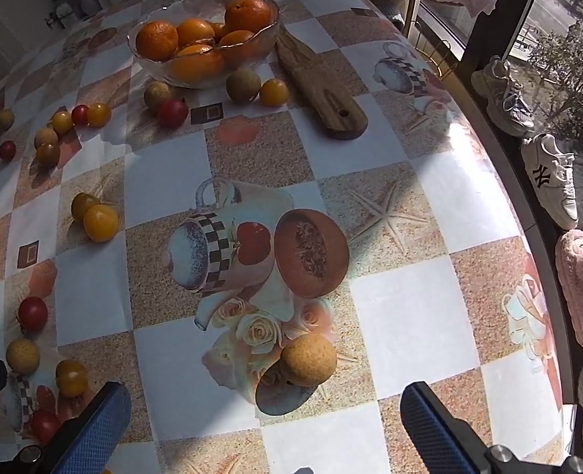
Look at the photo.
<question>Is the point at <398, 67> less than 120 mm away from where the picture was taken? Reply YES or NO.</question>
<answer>NO</answer>
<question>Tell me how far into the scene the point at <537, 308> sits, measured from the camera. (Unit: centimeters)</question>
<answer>15.4 cm</answer>
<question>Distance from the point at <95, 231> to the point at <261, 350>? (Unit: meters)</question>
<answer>0.127 m</answer>
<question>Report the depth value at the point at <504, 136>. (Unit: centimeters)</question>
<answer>68.9 cm</answer>
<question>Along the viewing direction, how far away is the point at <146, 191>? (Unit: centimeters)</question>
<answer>20.1 cm</answer>
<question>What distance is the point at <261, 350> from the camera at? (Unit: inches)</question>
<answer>6.2 in</answer>
